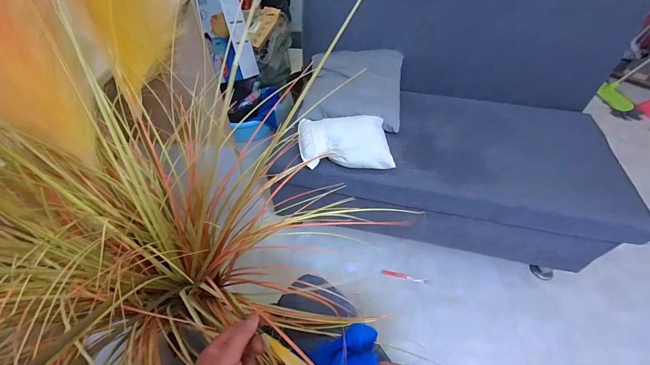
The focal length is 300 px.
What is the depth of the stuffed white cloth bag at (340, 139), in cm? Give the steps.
Edge pixels: (298, 142), (387, 142)
Real size ≈ 27.2 cm
Size in the image = 387 - 298 = 89 px
Depth = focal length · real size / size in the image = 300 · 27.2 / 89 = 91.7 cm
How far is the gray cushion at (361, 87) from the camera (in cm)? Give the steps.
Edge pixels: (298, 112), (400, 112)
Real size ≈ 35.8 cm
Size in the image = 400 - 298 = 102 px
Depth = focal length · real size / size in the image = 300 · 35.8 / 102 = 105.3 cm
